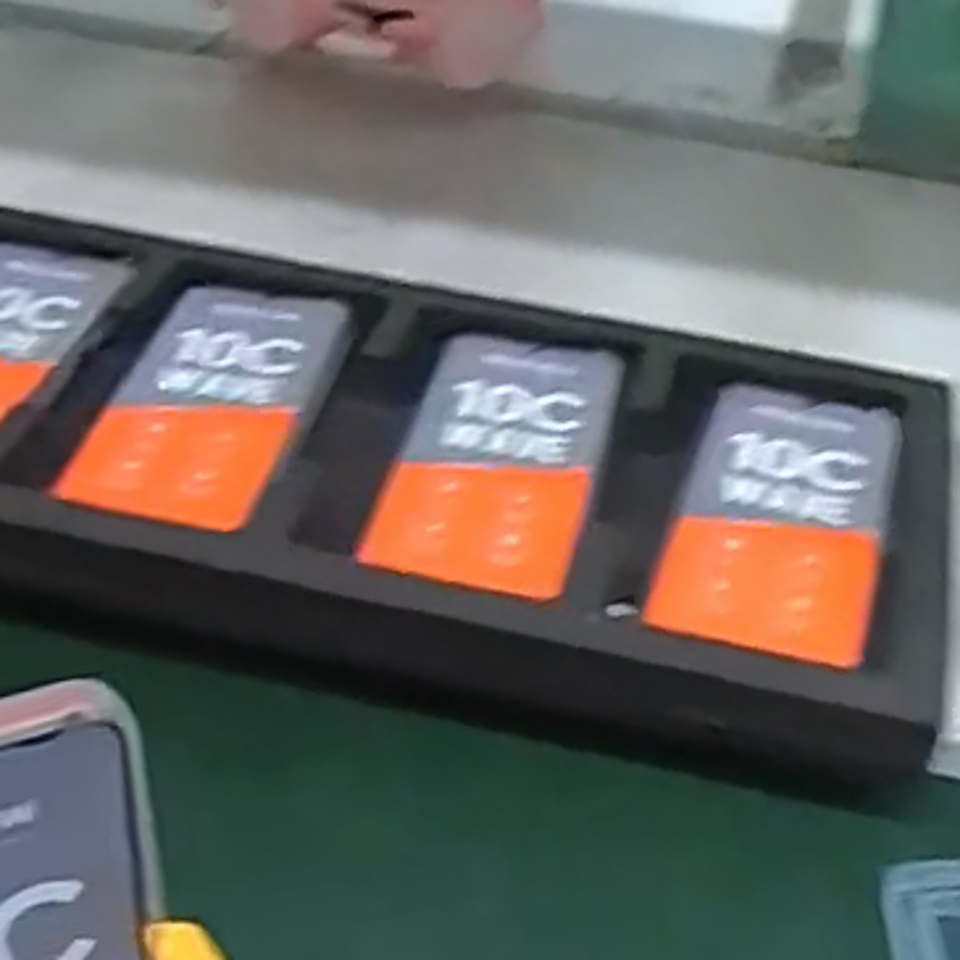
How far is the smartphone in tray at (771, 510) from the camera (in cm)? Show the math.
Opposite edges: (803, 394), (747, 651)
True size parallel to the image plane ≈ 10.3 cm
Apparent size = sqrt((803 - 747)^2 + (651 - 394)^2) = 263 px
Focal length ≈ 1520 px
Depth = focal length * true size / apparent size = 1520 * 10.3 / 263 = 59.5 cm
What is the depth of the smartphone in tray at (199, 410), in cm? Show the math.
Opposite edges: (52, 494), (346, 306)
True size parallel to the image plane ≈ 14.3 cm
Apparent size = sqrt((346 - 52)^2 + (494 - 306)^2) = 349 px
Depth = focal length * true size / apparent size = 1520 * 14.3 / 349 = 62.3 cm
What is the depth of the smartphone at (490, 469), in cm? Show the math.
Opposite edges: (523, 342), (458, 588)
True size parallel to the image plane ≈ 10.1 cm
Apparent size = sqrt((523 - 458)^2 + (588 - 342)^2) = 254 px
Depth = focal length * true size / apparent size = 1520 * 10.1 / 254 = 60.4 cm
